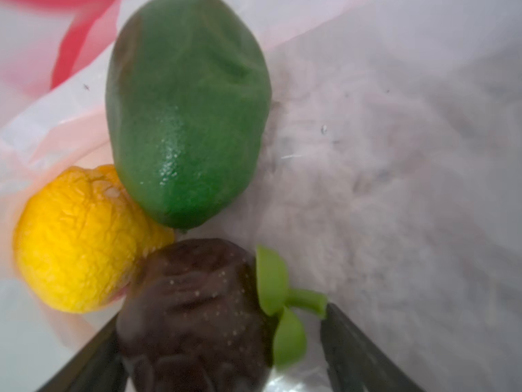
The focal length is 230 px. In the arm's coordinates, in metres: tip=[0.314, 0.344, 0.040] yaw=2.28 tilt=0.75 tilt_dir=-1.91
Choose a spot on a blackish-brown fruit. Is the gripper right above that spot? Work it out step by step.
Blackish-brown fruit: pixel (187, 301)
Spot straight below the gripper: (227, 316)
Gap right in the picture ≈ 0.003 m
Gap up in the picture ≈ 0.014 m
Picture right, in the arm's axes = (cos(yaw), sin(yaw)) = (cos(2.28), sin(2.28)) = (-0.651, 0.759)
Picture up, in the arm's axes = (-sin(yaw), cos(yaw)) = (-0.759, -0.651)
Move = gap right × picture right + gap up × picture up = 0.003 × (-0.651, 0.759) + 0.014 × (-0.759, -0.651) = (-0.013, -0.007) m
New position = tip + move = (0.314, 0.344) + (-0.013, -0.007) = (0.301, 0.337) m
Length of the move = √((-0.013)² + (-0.007)²) = 0.015 m
Lined up (within 0.02 m)? 0.015 < 0.02, so yes
